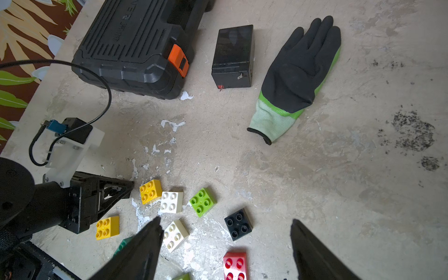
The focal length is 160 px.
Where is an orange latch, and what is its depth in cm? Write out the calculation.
Position in the image: (178, 60)
Edge pixels: (171, 50), (187, 70)
Size in pixels = √((187 − 171)² + (70 − 50)²) = 26 px
True size ≈ 5.0 cm
Distance = focal length × true size ÷ size in pixels = 160 × 5.0 ÷ 26 = 30.8 cm
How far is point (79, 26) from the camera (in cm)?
55.6
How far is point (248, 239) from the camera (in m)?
0.245
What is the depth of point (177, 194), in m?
0.275
